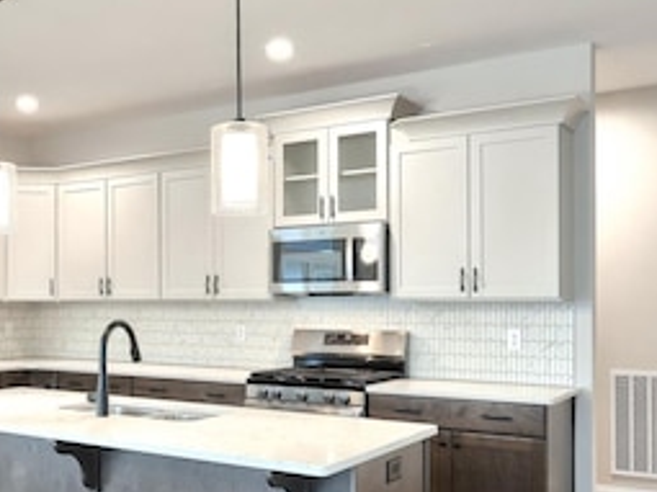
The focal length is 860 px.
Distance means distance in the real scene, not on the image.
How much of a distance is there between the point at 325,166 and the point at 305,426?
2.28m

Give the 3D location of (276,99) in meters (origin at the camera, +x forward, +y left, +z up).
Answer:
(5.70, 0.36, 0.95)

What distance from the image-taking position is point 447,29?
442 cm

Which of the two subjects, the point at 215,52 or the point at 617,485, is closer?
the point at 215,52

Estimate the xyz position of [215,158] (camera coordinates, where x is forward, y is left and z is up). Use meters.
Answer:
(2.95, 0.40, 0.30)

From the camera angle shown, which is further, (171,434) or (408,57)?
(408,57)

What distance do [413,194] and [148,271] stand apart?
1963mm

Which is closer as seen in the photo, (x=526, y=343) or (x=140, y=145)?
(x=526, y=343)

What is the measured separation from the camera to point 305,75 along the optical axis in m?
5.16

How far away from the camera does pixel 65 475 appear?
10.5 ft

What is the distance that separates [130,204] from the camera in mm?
5853

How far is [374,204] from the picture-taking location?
495cm

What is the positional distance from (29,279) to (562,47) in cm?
373

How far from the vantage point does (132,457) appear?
119 inches

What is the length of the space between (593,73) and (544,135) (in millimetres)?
526

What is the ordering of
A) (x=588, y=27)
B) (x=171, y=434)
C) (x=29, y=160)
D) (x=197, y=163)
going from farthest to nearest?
(x=29, y=160) → (x=197, y=163) → (x=588, y=27) → (x=171, y=434)

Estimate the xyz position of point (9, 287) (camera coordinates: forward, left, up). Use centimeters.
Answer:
(582, 226, -29)

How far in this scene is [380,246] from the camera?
16.0 feet

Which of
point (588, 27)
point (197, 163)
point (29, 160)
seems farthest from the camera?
point (29, 160)

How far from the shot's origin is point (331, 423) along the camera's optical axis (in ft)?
10.3

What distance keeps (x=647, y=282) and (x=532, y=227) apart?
4.79 feet

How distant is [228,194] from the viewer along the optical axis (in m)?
2.92

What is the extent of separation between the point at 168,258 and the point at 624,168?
293 cm
